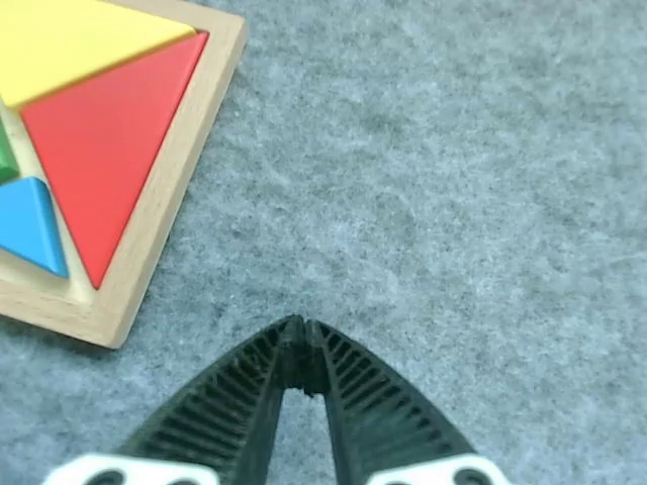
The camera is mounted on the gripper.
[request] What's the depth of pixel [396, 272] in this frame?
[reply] About 15.1 cm.
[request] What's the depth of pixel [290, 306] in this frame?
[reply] About 14.8 cm.
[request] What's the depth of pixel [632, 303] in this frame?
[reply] About 15.1 cm.
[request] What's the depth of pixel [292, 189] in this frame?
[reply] About 15.7 cm.
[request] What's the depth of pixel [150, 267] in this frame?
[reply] About 14.4 cm.
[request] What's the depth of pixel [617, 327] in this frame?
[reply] About 14.9 cm.
